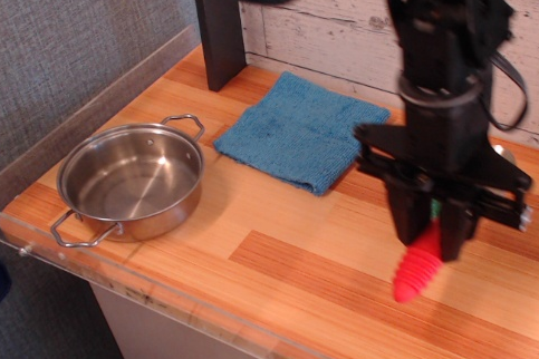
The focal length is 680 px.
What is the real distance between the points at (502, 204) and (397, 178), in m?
0.057
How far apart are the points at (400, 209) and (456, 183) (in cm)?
3.6
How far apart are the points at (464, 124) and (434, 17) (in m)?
0.059
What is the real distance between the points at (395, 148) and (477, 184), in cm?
4.7
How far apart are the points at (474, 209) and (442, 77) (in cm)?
8.0
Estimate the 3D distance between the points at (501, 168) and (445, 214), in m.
0.039
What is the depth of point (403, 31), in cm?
30.5
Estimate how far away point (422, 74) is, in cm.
31.4
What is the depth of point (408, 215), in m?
0.381
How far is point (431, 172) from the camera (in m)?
0.347
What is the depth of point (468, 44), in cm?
30.3
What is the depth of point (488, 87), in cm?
34.5
